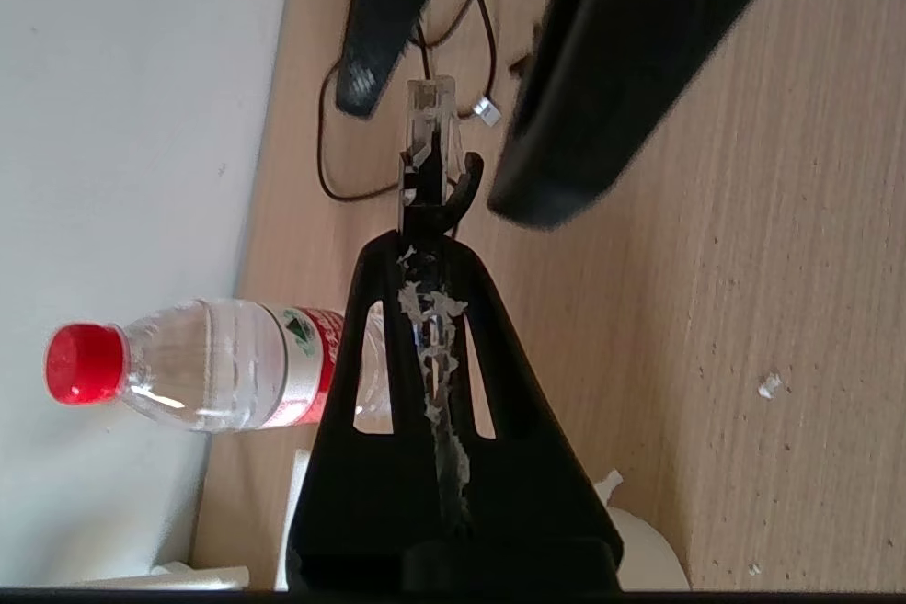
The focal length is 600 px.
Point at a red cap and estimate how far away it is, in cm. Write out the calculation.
Position in the image: (85, 352)
Endpoints: (85, 324), (85, 404)
Apparent span = 404 - 324 = 80 px
Actual span ≈ 3.2 cm
Depth = focal length × actual span / apparent span = 600 × 3.2 / 80 = 24.0 cm
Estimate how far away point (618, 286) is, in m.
0.314
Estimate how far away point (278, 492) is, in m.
0.459
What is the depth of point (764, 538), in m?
0.261
